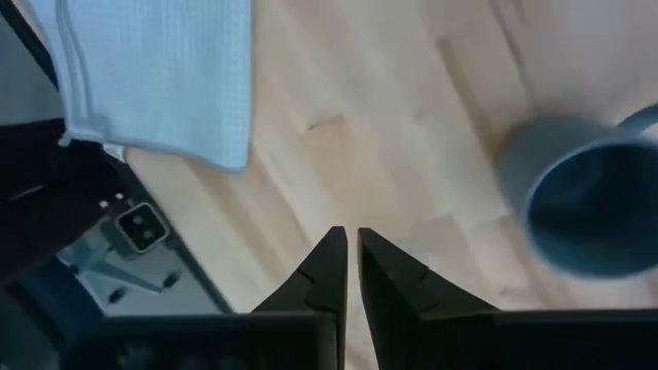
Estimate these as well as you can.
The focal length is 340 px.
Is the blue-grey handled mug at (579, 163) less than 10 cm from the gripper's fingertips?
Answer: no
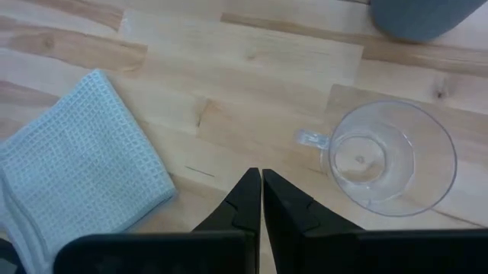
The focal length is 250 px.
Is the handle at (309, 138) less than 30 cm from the gripper's fingertips?
Answer: yes
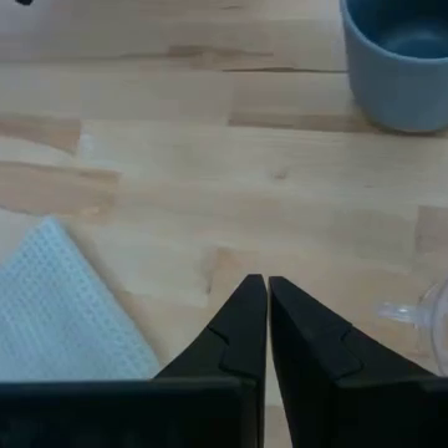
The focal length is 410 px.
Is the blue-grey mug at (428, 45) less than 50 cm from the gripper's fingertips?
Answer: yes
